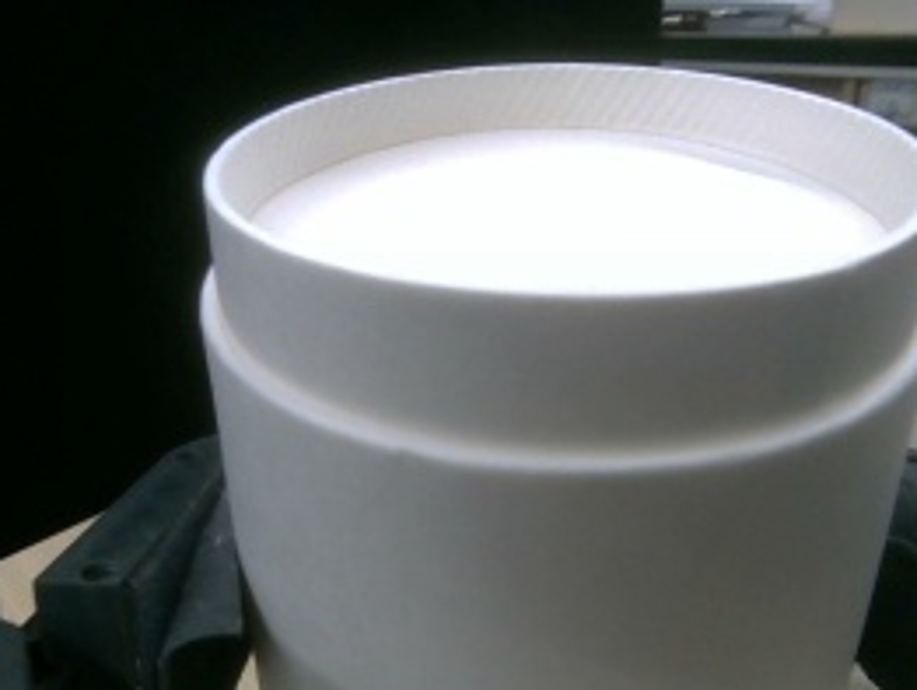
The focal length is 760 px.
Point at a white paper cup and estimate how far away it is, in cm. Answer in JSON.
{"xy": [565, 471], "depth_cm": 4.8}
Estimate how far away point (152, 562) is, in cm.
6.9
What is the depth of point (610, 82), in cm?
8.9
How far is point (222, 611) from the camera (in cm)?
7.1
